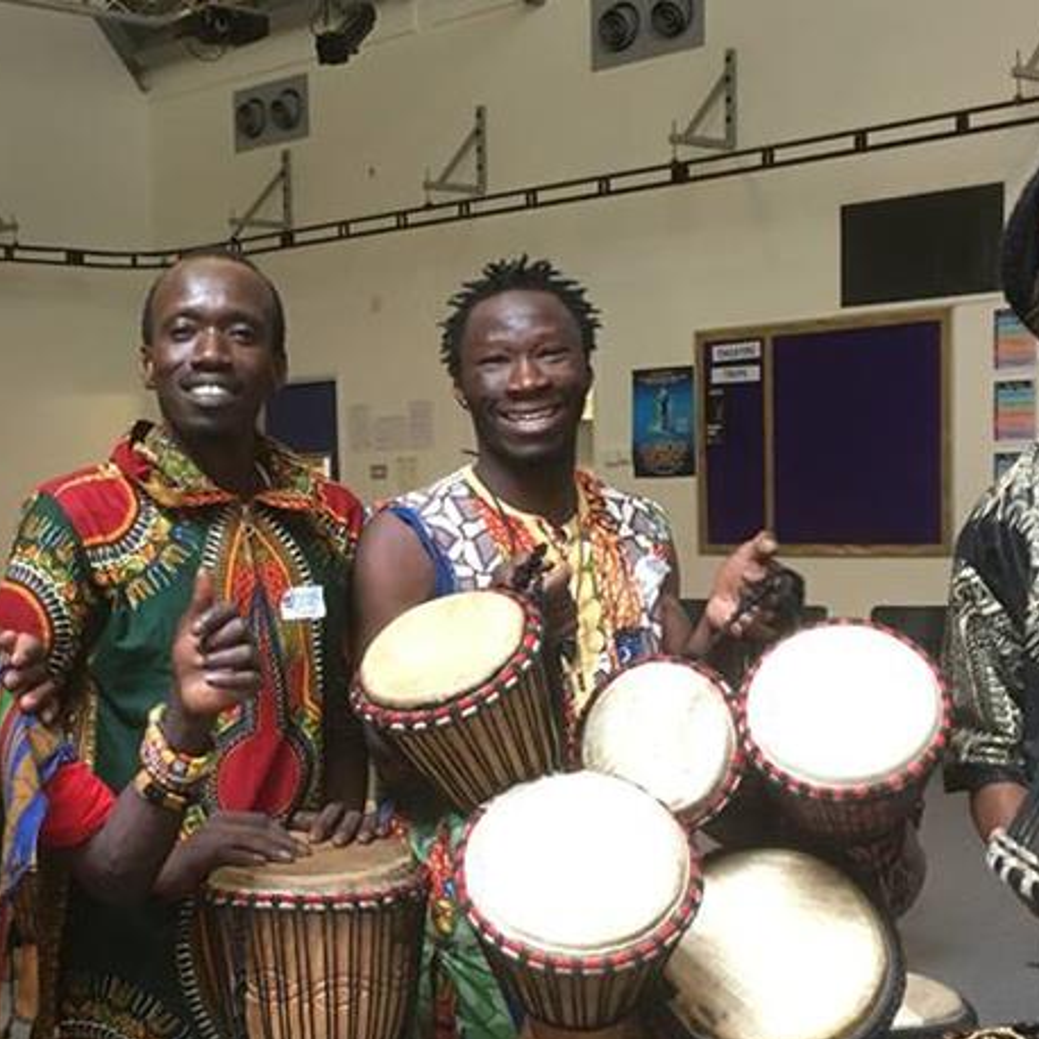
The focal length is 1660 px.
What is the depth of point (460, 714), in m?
2.047
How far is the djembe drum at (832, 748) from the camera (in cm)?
199.4
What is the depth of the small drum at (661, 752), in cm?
209.0
